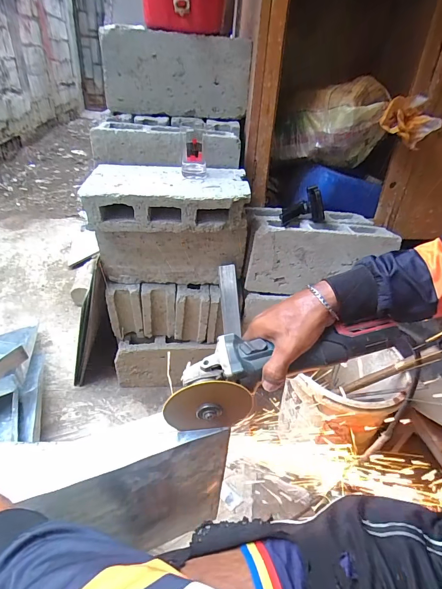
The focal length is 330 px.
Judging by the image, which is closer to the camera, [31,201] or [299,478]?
[299,478]

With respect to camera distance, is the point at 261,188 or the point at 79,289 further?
the point at 79,289

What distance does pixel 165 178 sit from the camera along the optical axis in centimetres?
82.0

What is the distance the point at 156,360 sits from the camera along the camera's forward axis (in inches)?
41.44

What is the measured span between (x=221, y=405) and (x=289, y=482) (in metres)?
0.643

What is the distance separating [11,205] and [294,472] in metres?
2.328

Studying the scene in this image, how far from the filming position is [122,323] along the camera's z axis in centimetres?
101.2

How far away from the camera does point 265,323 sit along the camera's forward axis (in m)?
0.395

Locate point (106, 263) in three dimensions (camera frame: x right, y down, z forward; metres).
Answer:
(-0.317, -0.086, 0.910)

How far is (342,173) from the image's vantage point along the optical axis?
1.045 meters

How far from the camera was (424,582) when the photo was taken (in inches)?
12.17

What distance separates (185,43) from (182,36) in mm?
20

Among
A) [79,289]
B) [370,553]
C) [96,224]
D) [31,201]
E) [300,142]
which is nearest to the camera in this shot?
[370,553]

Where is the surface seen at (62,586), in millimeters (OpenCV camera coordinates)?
(-93, 172, 194)

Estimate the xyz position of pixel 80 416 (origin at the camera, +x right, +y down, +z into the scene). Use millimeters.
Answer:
(-439, 381, 1027)

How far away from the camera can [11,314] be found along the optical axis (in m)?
1.389

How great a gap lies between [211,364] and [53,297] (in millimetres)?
1357

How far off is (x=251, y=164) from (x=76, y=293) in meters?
0.944

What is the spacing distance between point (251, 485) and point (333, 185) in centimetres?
90.5

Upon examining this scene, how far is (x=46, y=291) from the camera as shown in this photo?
1.535 m

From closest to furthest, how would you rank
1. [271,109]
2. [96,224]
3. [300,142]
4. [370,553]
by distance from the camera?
[370,553]
[96,224]
[271,109]
[300,142]

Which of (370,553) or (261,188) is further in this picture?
(261,188)

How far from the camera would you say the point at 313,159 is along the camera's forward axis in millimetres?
1048
